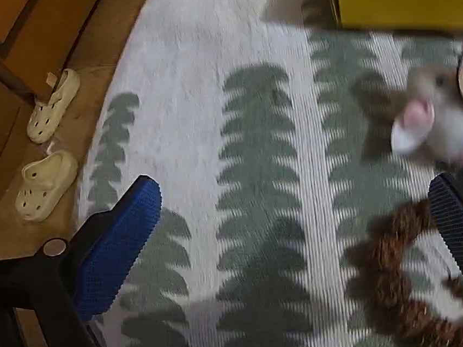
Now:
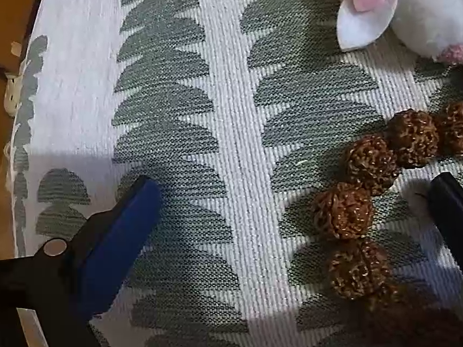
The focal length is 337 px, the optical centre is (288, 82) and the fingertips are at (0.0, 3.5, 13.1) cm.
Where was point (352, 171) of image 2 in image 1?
[394, 228]
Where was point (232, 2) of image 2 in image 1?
[316, 107]
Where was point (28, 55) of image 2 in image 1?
[110, 104]
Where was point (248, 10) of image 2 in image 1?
[327, 115]
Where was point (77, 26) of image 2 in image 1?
[176, 96]
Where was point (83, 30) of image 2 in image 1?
[183, 101]
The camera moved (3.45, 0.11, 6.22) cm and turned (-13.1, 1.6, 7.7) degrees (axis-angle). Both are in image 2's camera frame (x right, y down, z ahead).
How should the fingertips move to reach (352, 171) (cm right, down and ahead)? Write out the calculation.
Match in image 1: (394, 228)
Lens distortion: too large to triangulate
Depth ≈ 9.9 cm
Right of the camera = (x − centre x) × depth / focal length = (352 − 288) × 9.9 / 337 = 1.9 cm
Down from the camera = (y − centre y) × depth / focal length = (171 − 82) × 9.9 / 337 = 2.6 cm
Offset = (right, down, depth) − fingertips = (1.9, 2.6, 9.9) − (0.0, 3.5, 13.1) = (1.9, -0.9, -3.2) cm
Between the fingers? maybe
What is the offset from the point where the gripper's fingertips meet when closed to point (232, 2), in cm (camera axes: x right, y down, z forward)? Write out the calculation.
Match in image 1: (316, 107)
Lens distortion: small
Corrected for the turn = (316, 107) rotated by (13.1, -1.6, -7.7) degrees = (305, 26)
Shift in x = 305 − 232 = 73 px
Pixels from centre = 305 − 288 = 17 px
Depth = (focal length × move right − pixels from centre × move ahead) / shift = (337 × 3.45 − 17 × 6.22) / 73 = (1162.65 − 105.74) / 73 = 1056.91 / 73 = 14.5 cm
Right of the camera = (x − centre x) × depth / focal length = (232 − 288) × 14.5 / 337 = -2.4 cm
Down from the camera = (y − centre y) × depth / focal length = (2 − 82) × 14.5 / 337 = -3.4 cm
Offset = (right, down, depth) − fingertips = (-2.4, -3.4, 14.5) − (0.0, 3.5, 13.1) = (-2.4, -6.9, 1.4) cm
Between the fingers? no
